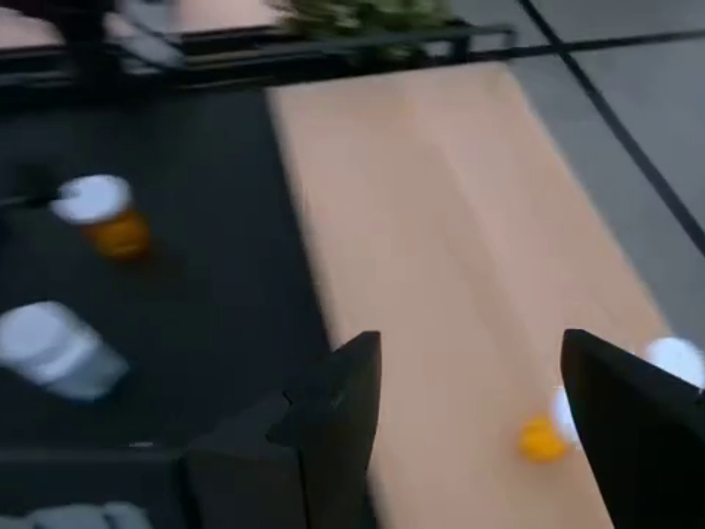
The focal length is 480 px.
Which side of the gripper, from the camera's view, would an incorrect description put the tiny translucent orange pill bottle at (91, 206) on, right or left?

right

In a right-to-left scan of the image, is the tiny translucent orange pill bottle at (91, 206) met after or before the midpoint?

after

Would the white bottle at (38, 343) get closer to the centre if the camera's view shifted left?

yes

